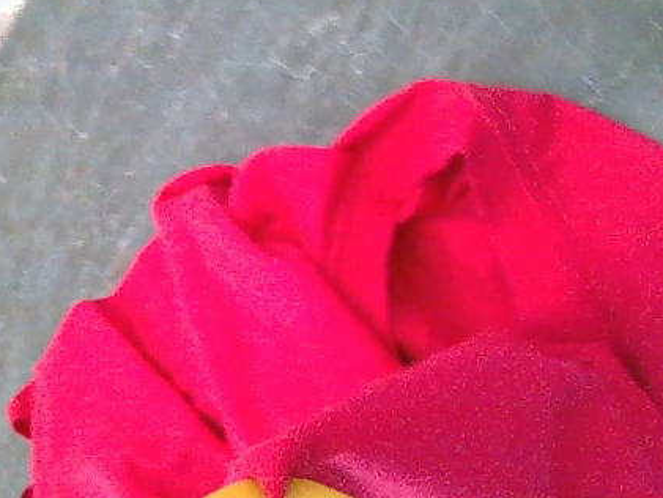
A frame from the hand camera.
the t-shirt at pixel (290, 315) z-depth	25.5 cm.
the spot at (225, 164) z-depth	32.6 cm.
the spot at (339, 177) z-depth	25.5 cm.
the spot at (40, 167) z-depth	48.9 cm.
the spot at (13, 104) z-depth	51.5 cm.
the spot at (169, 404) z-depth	34.5 cm.
